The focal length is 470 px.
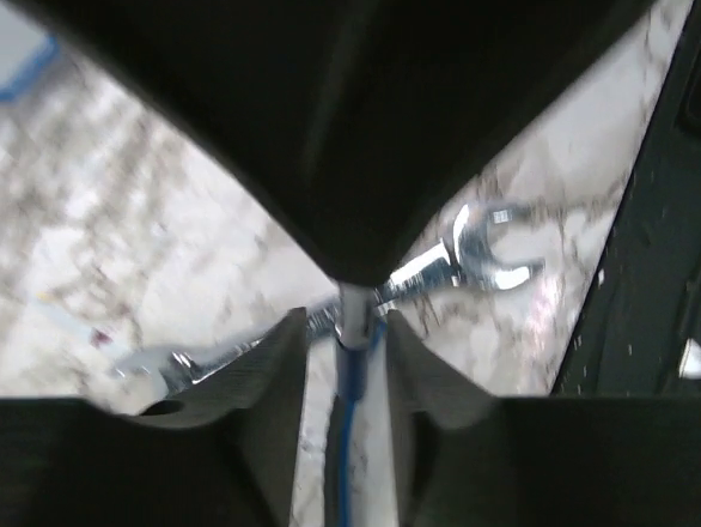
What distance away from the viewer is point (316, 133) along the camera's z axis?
6.9 centimetres

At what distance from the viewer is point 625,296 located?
224 mm

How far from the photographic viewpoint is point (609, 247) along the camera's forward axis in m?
0.23

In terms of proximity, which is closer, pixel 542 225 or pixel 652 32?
pixel 542 225

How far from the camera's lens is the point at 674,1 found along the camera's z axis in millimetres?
270

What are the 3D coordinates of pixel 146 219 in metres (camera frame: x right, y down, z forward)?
(-0.110, -0.024, 0.257)

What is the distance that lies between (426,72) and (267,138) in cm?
2.5

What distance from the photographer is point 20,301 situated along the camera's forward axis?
0.817 ft

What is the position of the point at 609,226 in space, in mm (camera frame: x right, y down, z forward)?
(133, -19, 234)

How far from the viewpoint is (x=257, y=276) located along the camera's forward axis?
0.24 m

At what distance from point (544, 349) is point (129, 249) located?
0.22 m

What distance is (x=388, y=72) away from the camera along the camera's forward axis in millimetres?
61

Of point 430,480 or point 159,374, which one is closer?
point 430,480

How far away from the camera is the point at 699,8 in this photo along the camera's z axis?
0.871 feet

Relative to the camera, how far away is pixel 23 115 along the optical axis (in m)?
0.28

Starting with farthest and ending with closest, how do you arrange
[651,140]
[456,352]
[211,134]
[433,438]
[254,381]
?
[651,140] → [456,352] → [254,381] → [211,134] → [433,438]

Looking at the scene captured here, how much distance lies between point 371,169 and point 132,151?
23.8 cm

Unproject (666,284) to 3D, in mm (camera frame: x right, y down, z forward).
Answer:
(156, 10, 223)

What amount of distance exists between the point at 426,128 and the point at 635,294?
205mm

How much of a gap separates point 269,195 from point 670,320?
220 millimetres

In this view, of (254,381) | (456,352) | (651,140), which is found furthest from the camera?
(651,140)

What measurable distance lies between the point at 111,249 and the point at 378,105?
0.23m

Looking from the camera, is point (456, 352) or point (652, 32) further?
point (652, 32)
